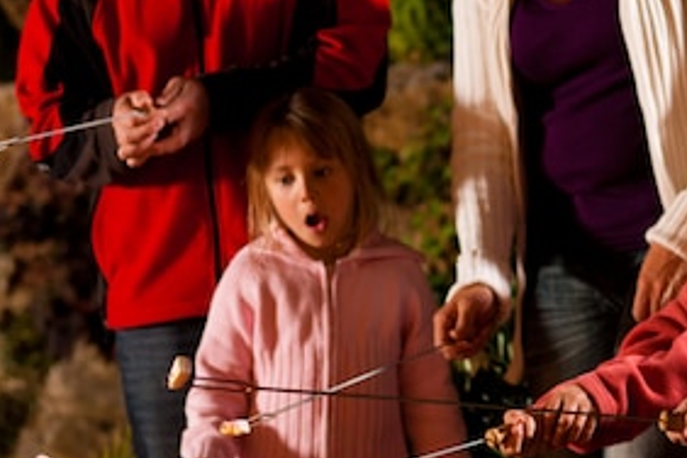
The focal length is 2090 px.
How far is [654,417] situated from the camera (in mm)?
3766

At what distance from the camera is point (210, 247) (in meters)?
4.55

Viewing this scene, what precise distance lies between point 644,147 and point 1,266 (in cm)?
351

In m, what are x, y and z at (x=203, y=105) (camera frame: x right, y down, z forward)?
(-0.29, -0.26, 4.38)

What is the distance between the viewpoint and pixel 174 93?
438cm

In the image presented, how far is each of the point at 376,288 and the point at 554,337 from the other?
41cm

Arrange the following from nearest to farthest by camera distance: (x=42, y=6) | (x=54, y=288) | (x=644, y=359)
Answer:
(x=644, y=359)
(x=42, y=6)
(x=54, y=288)

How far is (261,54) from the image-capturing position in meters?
4.58

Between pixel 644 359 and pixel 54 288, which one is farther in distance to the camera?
pixel 54 288

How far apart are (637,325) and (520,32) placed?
0.65m

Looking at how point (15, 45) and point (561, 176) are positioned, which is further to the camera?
point (15, 45)

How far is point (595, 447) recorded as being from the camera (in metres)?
3.77

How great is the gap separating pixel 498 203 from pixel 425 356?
37cm

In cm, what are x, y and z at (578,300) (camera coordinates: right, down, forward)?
(48, 15, 422)

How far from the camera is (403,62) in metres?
7.08

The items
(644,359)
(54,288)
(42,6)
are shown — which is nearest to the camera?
(644,359)

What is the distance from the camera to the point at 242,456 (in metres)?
4.38

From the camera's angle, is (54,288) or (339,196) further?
(54,288)

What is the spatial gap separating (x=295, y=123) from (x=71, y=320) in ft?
9.47

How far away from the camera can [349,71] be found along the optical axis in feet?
14.8

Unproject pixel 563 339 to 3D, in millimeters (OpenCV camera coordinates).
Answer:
(446, 225, 4218)

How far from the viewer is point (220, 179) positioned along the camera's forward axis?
4566mm

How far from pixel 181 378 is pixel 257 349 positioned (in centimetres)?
75
